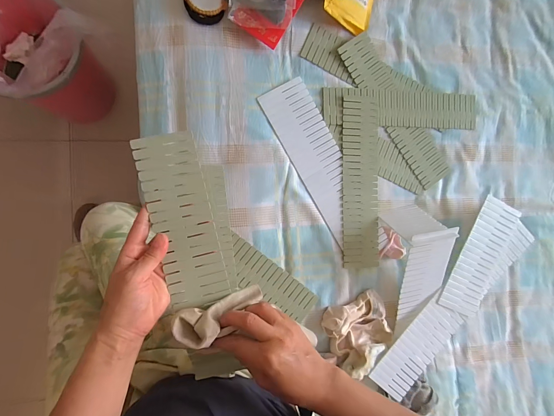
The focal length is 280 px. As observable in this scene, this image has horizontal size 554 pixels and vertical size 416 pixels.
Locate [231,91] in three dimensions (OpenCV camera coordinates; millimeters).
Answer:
(-79, -199, 482)

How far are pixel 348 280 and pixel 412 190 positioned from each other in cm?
21.6

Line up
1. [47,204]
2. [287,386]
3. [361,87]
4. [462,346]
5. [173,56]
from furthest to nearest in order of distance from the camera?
[47,204], [462,346], [361,87], [173,56], [287,386]

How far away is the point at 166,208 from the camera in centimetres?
33.0

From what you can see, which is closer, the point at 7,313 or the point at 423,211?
the point at 423,211

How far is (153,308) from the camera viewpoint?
31.4cm

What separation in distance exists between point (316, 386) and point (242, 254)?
0.783ft

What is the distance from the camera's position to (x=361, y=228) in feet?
1.708

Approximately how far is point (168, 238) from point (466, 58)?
2.123ft

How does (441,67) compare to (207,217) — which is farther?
(441,67)

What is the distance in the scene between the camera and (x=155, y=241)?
1.070 ft

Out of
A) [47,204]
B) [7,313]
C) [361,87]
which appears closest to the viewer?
[361,87]

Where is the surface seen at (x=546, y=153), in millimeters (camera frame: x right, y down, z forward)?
(571, -116, 593)

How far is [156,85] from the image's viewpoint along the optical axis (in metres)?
0.474

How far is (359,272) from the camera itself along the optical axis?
1.754 feet

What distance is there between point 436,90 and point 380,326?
18.37 inches

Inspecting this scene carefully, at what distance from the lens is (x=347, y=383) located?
0.318 m

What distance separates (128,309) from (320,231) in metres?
0.331

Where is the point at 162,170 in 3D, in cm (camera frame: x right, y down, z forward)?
(-13.4, -4.4, 32.8)

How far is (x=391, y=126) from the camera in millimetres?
536

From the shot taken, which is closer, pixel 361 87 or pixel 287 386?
pixel 287 386

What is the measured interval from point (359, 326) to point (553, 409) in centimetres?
48.2

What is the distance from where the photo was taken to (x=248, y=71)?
489 mm
